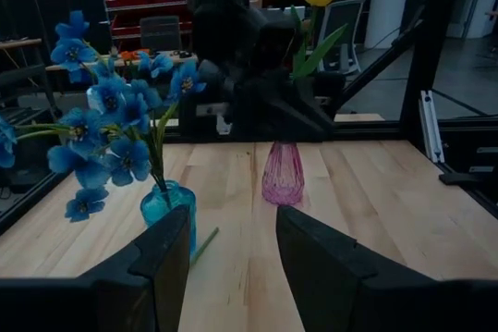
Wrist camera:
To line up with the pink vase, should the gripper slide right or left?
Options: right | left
right
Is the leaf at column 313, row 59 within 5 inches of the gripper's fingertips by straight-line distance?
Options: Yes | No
No
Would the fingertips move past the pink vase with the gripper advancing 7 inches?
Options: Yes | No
No
